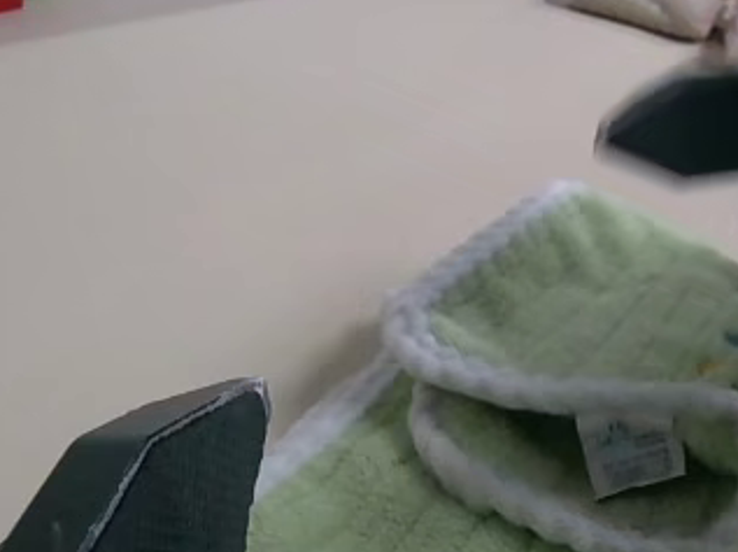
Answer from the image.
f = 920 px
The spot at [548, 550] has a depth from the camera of 206 mm.
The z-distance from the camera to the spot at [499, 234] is 290 mm.
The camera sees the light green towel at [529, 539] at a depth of 208 mm.
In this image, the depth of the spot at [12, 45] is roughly 504 mm.
